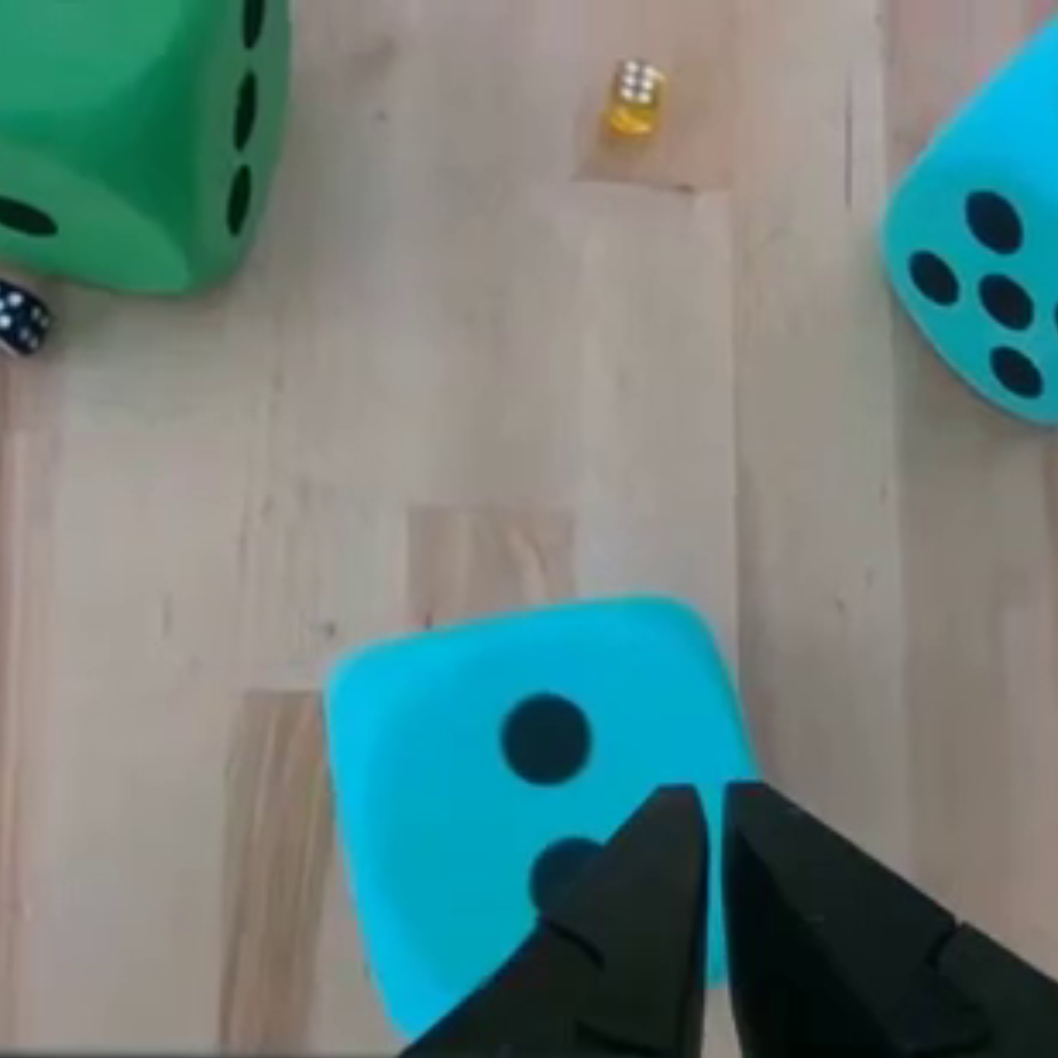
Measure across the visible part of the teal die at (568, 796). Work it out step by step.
Actual span ≈ 7.6 cm
Endpoints: (348, 852), (748, 752)
Apparent span = √((748 − 348)² + (852 − 752)²) = 412 px
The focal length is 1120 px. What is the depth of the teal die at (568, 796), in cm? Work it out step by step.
Depth = focal length × actual span / apparent span = 1120 × 7.6 / 412 = 20.7 cm
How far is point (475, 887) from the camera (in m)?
0.202
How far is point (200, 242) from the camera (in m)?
0.252
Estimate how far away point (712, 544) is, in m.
0.299
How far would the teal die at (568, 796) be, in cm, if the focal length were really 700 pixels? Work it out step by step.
Depth = focal length × actual span / apparent span = 700 × 7.6 / 412 = 12.9 cm
